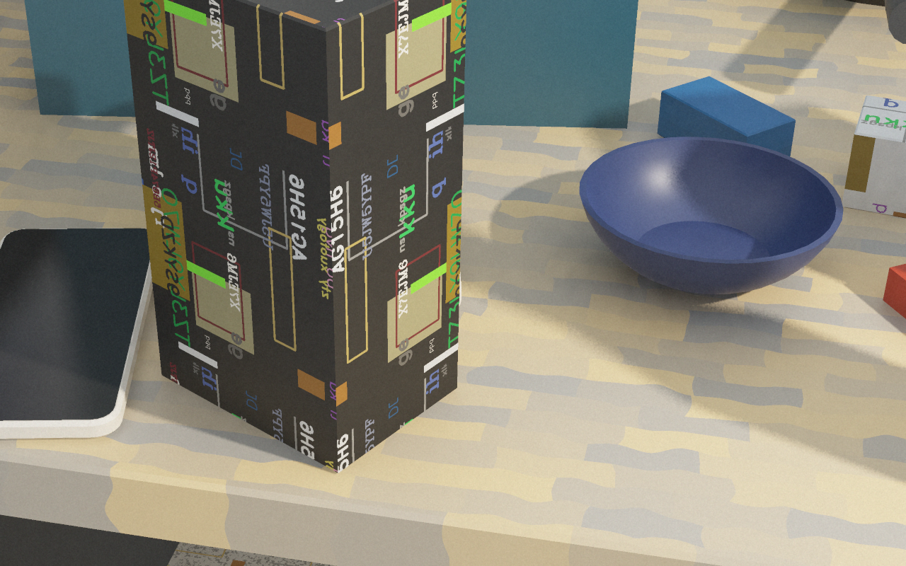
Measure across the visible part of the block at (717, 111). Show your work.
Real size ≈ 6.8 cm
Edges: (660, 103), (795, 123)
Size in pixels = √((795 − 660)² + (123 − 103)²) = 136 px
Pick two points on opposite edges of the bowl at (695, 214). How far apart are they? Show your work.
Real size ≈ 10.5 cm
Edges: (582, 201), (836, 230)
Size in pixels = √((836 − 582)² + (230 − 201)²) = 256 px
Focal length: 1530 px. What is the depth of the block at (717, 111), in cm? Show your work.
Depth = focal length × real size ÷ size in pixels = 1530 × 6.8 ÷ 136 = 76.5 cm
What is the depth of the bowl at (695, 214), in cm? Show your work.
Depth = focal length × real size ÷ size in pixels = 1530 × 10.5 ÷ 256 = 62.8 cm
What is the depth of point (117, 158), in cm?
74.2
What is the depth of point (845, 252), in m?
0.679
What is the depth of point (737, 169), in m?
0.695
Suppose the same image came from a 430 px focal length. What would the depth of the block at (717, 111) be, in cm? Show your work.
Depth = focal length × real size ÷ size in pixels = 430 × 6.8 ÷ 136 = 21.5 cm
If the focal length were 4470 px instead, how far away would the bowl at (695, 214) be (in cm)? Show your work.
Depth = focal length × real size ÷ size in pixels = 4470 × 10.5 ÷ 256 = 183.3 cm
